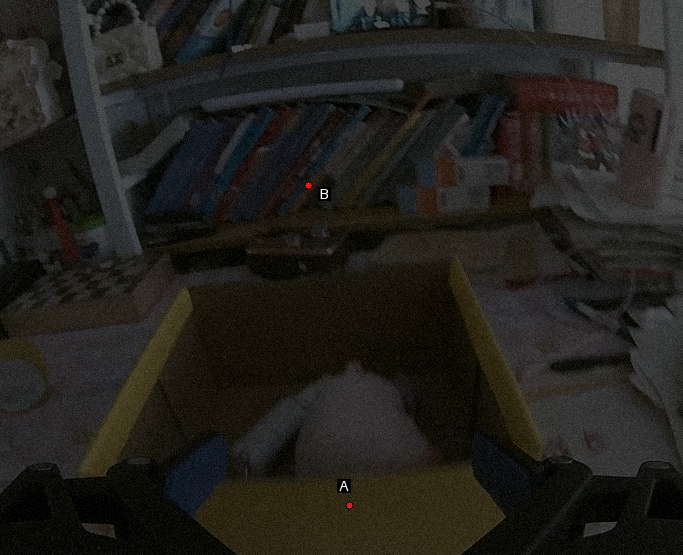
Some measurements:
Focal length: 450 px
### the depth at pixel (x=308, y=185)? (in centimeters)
74.5 cm

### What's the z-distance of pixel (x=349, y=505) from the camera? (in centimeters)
18.8 cm

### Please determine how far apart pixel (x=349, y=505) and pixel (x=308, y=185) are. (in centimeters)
61.8 cm

